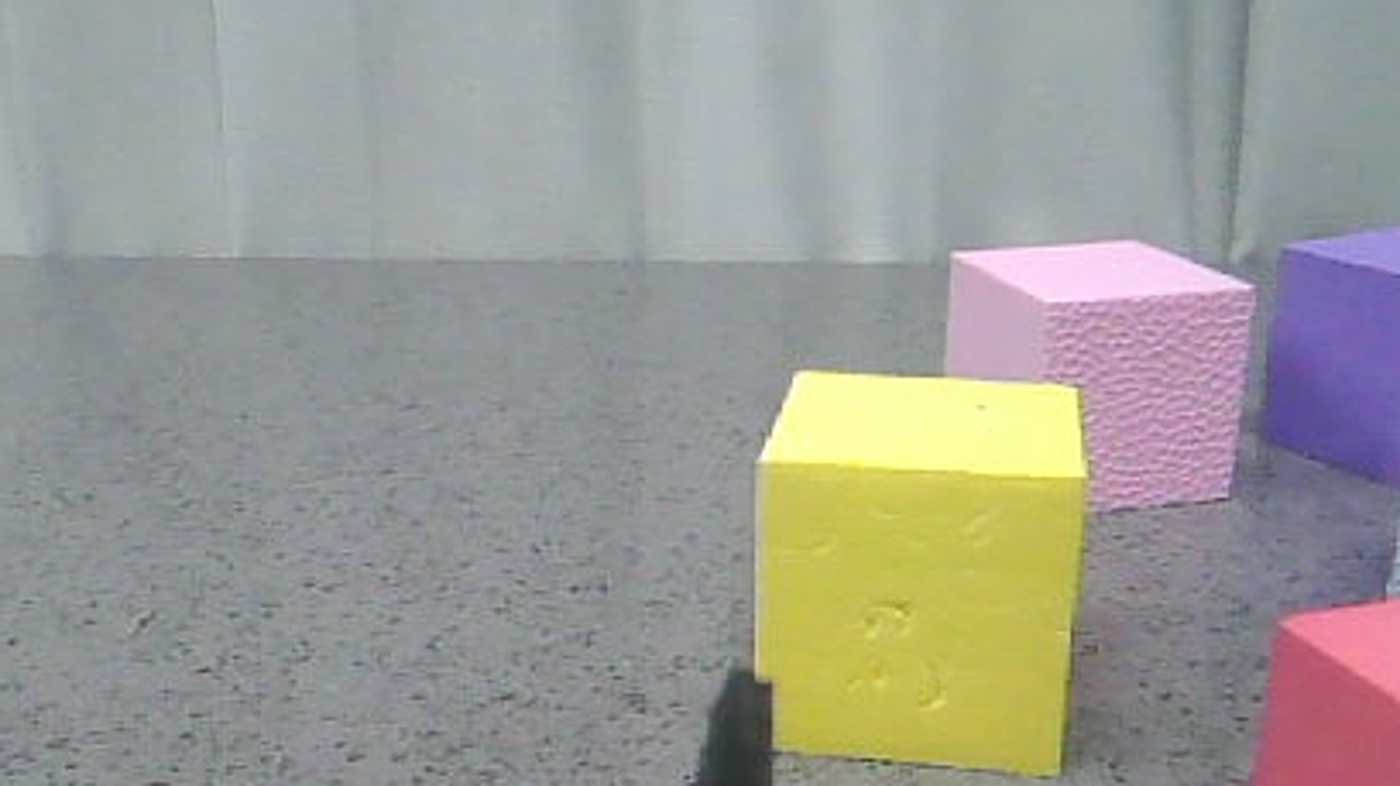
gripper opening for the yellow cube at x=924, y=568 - 6.0 centimeters
